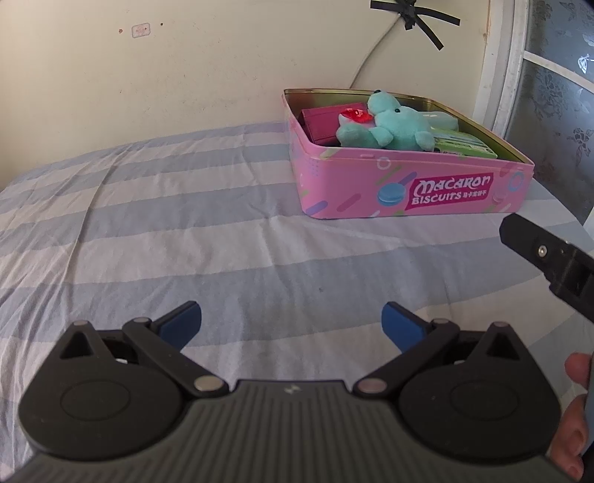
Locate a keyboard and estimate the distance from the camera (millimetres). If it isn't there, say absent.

absent

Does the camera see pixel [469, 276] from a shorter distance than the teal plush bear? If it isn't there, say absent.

Yep.

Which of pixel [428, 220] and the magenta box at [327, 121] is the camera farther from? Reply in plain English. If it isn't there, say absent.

My answer is the magenta box at [327, 121].

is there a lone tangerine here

Nope.

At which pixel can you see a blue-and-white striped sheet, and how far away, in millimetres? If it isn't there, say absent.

[167, 230], 232 mm

